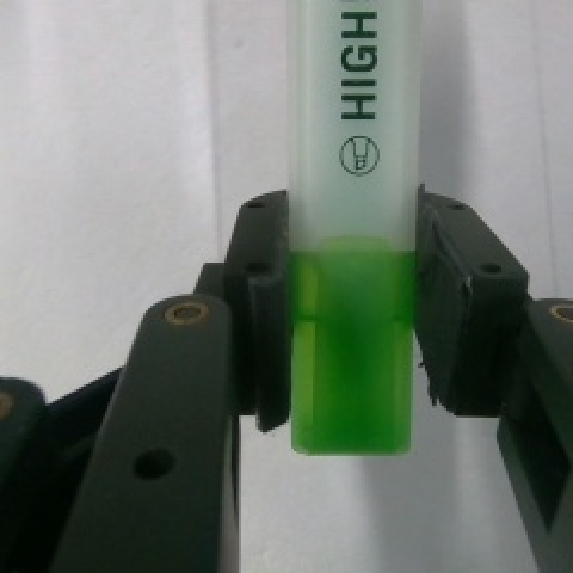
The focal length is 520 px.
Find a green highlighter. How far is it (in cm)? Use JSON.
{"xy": [354, 239], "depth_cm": 8.9}
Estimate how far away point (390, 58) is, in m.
0.09
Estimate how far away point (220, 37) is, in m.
0.16
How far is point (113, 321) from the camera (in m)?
0.16
